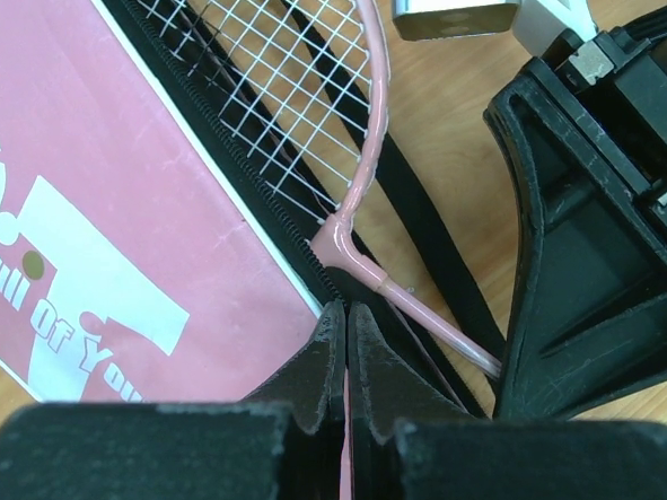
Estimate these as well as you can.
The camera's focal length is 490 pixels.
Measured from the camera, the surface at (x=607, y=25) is 267 millimeters away.
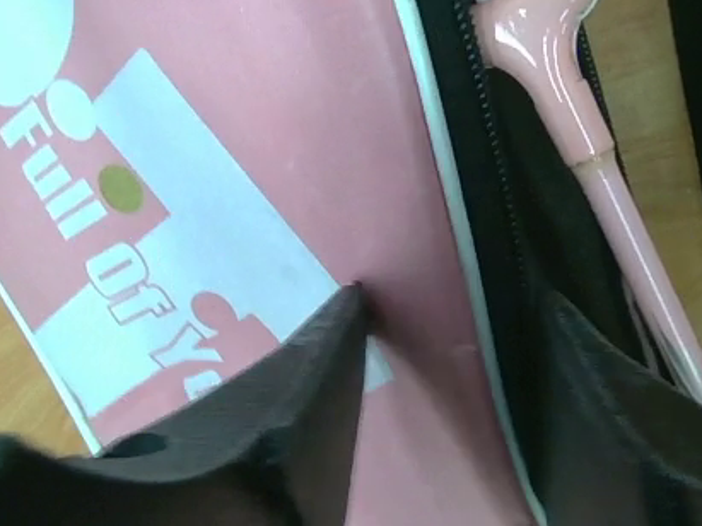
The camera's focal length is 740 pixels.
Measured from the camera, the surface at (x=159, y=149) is 156 millimeters away.
